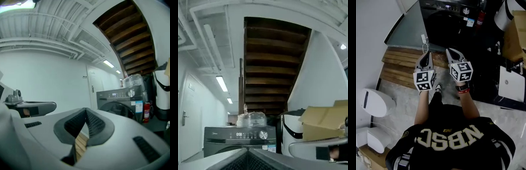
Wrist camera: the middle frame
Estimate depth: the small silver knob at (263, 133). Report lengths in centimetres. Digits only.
56.6
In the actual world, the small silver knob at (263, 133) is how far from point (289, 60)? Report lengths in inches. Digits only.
65.8
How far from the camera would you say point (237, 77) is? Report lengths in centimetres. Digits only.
301.4
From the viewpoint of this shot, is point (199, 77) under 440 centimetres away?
yep
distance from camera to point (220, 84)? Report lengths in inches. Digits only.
110.2
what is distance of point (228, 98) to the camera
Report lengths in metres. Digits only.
3.967
